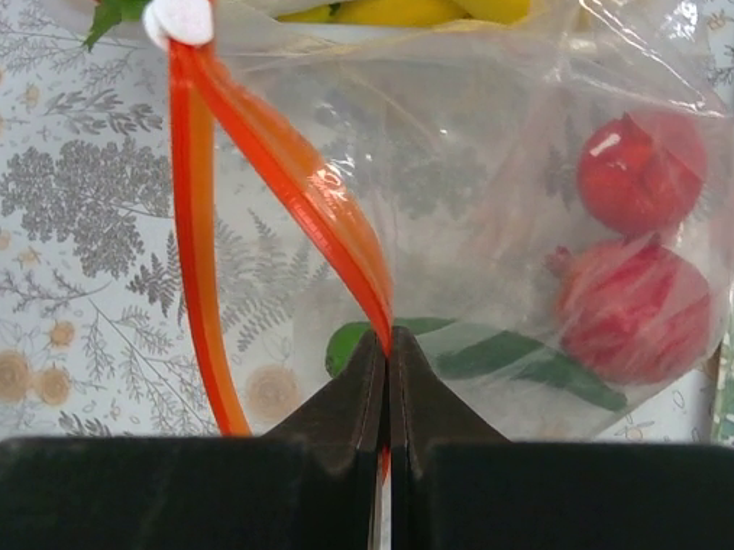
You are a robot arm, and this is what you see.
- Ranking the spot at (423, 9) and the spot at (319, 423) by distance from the camera, which comes out farther?
A. the spot at (319, 423) B. the spot at (423, 9)
- B
- What distance separates the spot at (133, 123) from the spot at (119, 90)?
A. 2 cm B. 3 cm
- B
- Tell me how far into the scene the spot at (94, 343) sits, measured from the camera.
A. 87 cm B. 176 cm C. 43 cm
- C
- What's the distance to the spot at (133, 123) from the camera position?
A. 23 cm B. 43 cm
- B
- What is the depth value of the spot at (119, 90)?
A. 44 cm B. 9 cm C. 4 cm D. 20 cm
- A
- So is the spot at (65, 139) further from the camera than 74 cm, would you say?
A. Yes B. No
- B
- Is the spot at (173, 323) more than 20 cm from where the picture was taken?
A. Yes B. No
- A
